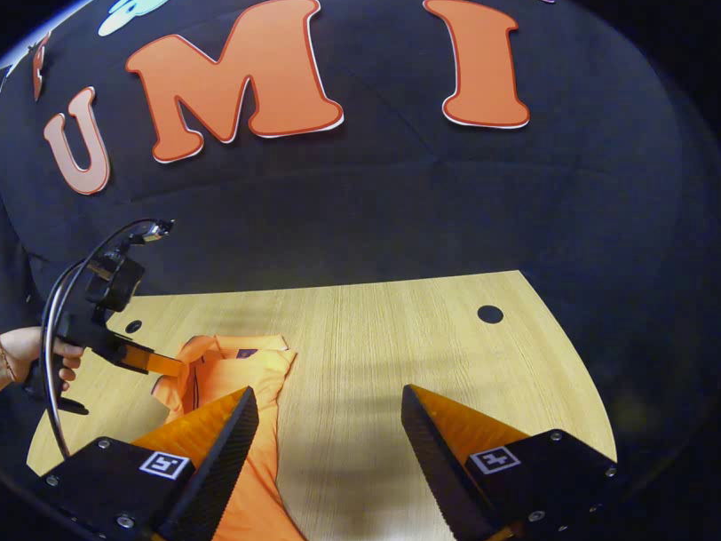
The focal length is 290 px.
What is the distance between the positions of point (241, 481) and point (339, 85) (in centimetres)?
66.6

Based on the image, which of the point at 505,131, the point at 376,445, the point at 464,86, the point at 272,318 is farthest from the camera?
the point at 272,318

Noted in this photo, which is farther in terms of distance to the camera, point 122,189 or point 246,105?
point 122,189

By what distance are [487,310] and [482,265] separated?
14.4 centimetres

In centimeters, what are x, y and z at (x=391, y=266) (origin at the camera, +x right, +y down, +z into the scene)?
(6.9, -1.1, 63.3)

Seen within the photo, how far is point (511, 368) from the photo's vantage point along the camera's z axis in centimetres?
40.2

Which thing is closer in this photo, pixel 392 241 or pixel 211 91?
pixel 211 91

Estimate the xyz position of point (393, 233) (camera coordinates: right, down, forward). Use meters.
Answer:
(0.069, -0.085, 0.570)

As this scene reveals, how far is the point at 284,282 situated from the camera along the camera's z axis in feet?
2.164

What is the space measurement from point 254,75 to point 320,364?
1.850 ft

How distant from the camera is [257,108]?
37.3 centimetres

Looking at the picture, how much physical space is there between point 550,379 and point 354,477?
0.345 metres

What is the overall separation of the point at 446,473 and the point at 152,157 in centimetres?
63.3

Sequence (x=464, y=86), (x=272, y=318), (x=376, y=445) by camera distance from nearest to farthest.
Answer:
(x=376, y=445) → (x=464, y=86) → (x=272, y=318)

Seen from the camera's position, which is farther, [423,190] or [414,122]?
[423,190]

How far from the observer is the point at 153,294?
0.681 metres

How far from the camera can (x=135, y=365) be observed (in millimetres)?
256

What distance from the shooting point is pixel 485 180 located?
19.04 inches

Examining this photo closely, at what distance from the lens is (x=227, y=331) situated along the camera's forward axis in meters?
0.547

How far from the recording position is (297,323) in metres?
0.562

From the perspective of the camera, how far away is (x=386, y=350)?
1.569ft

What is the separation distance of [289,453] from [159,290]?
646 millimetres

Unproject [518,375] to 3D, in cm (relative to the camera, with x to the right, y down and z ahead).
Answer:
(26.5, 18.9, 38.6)
